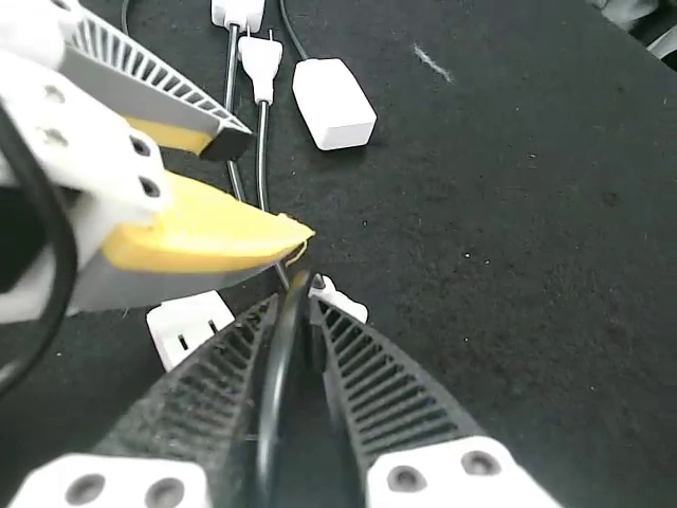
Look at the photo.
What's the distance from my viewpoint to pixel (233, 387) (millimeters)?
94 mm
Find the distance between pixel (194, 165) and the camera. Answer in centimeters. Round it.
23 cm
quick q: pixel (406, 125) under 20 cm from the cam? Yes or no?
no
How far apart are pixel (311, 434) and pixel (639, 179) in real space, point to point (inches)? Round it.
10 in
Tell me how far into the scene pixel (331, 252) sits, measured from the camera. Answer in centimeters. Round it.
23 cm
